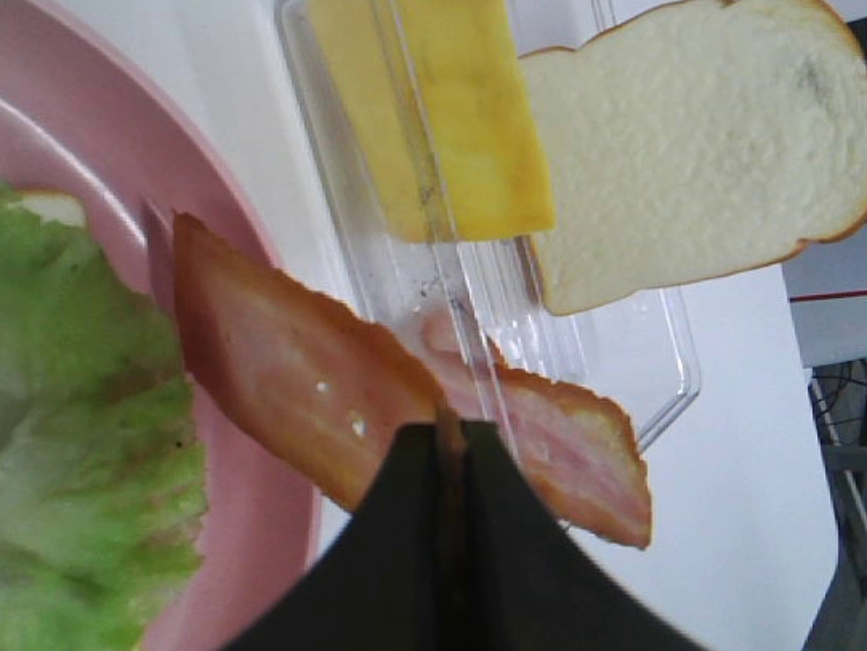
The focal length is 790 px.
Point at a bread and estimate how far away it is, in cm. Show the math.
Location: (712, 137)
Endpoints: (662, 7), (728, 273)
Size in the image = sqrt((728 - 662)**2 + (273 - 7)**2) = 274 px
Physical size ~ 10.0 cm
Depth = focal length * physical size / size in the image = 790 * 10.0 / 274 = 28.8 cm
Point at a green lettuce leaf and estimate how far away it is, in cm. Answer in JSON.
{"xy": [68, 459], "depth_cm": 15.9}
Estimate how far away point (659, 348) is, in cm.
34.1
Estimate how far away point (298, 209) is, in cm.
24.9
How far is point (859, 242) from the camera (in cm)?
164.7
